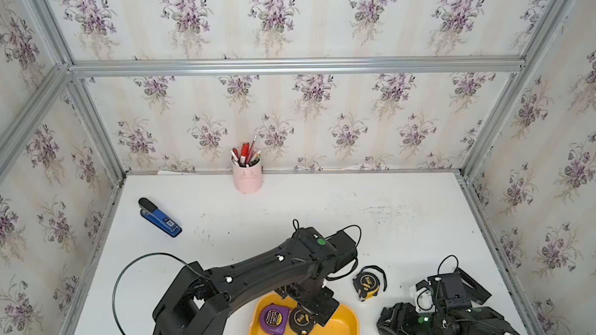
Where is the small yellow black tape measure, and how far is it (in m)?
(366, 283), 0.939 m
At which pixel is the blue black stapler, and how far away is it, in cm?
(150, 211), 106.8 cm
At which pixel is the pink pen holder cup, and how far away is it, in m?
(246, 180), 1.121 m
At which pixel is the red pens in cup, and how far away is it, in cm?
(245, 157), 113.3 cm
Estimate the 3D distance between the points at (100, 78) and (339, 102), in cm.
67.7
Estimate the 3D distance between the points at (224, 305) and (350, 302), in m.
0.532
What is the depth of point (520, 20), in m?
0.905
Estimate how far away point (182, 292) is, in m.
0.509
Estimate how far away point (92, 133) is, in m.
1.099
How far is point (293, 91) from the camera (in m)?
1.056
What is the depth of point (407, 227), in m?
1.094
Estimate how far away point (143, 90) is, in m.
1.034
